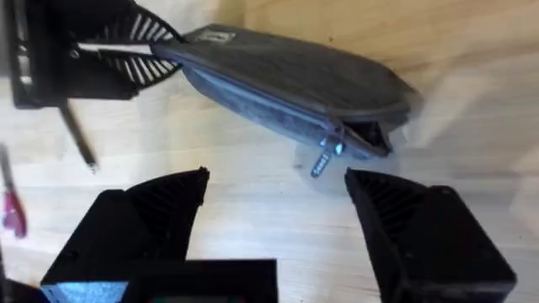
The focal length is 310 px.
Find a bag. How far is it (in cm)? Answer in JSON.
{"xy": [286, 77], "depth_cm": 22.1}
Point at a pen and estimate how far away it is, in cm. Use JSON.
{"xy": [78, 139], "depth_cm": 51.0}
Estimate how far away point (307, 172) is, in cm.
31.3
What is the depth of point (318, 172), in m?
0.299
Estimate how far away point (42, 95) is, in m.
0.228
